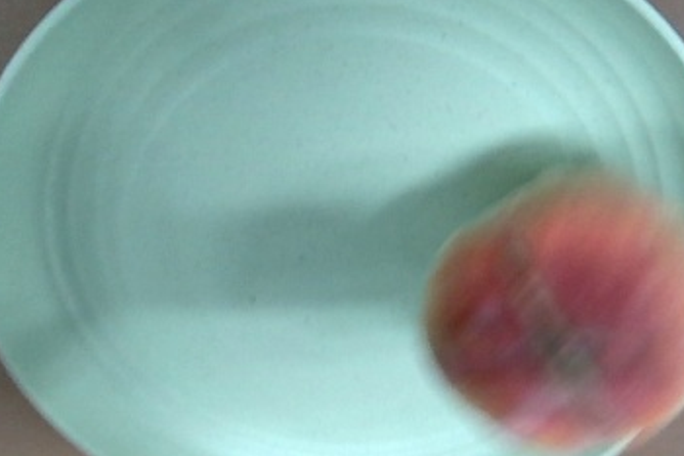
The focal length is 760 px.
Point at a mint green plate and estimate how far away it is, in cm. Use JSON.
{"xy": [233, 151], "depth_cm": 21.9}
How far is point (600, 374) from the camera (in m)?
0.21
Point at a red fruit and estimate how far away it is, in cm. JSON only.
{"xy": [571, 308], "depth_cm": 20.4}
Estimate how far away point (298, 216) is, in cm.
23.2
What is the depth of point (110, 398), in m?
0.26
